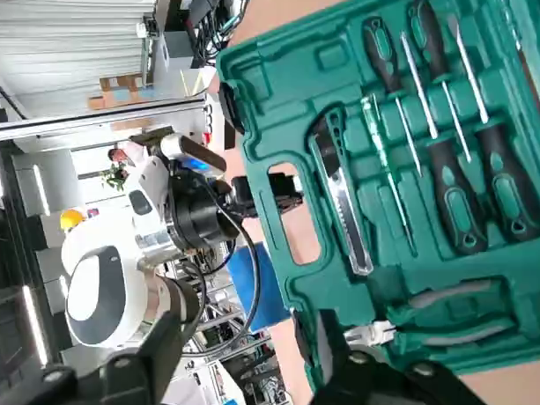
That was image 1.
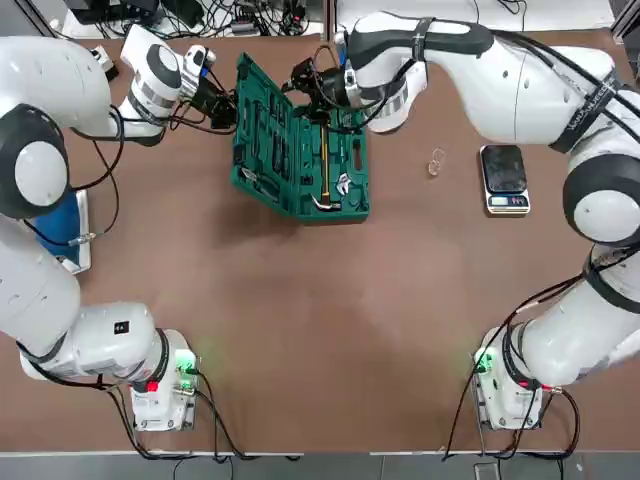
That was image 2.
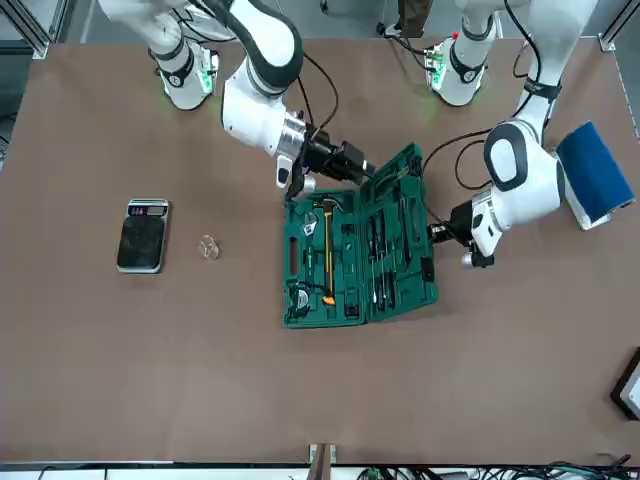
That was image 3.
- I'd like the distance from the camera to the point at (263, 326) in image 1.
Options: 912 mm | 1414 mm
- 912 mm
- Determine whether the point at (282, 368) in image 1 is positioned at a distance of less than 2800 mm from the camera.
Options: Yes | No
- Yes
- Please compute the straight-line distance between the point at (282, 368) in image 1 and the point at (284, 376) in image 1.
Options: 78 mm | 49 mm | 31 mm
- 31 mm
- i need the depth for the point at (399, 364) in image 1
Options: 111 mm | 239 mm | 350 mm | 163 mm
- 239 mm
